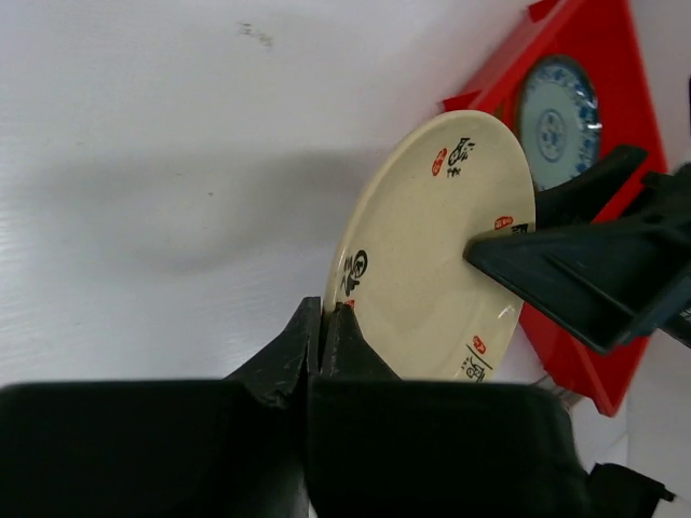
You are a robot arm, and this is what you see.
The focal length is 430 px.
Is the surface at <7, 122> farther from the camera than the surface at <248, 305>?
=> No.
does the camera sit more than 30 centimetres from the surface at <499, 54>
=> Yes.
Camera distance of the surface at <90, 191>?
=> 24.0 centimetres.
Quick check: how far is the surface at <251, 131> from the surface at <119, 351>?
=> 16.6 centimetres.
